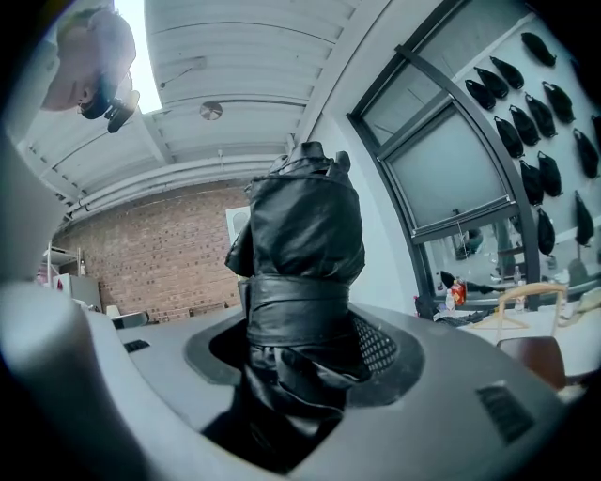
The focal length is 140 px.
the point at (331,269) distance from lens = 0.08 m
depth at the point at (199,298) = 1.48 m
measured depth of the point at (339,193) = 0.08 m
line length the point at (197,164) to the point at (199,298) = 1.69 m
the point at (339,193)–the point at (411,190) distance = 1.46 m
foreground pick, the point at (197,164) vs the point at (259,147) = the point at (197,164)
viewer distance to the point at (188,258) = 1.55 m
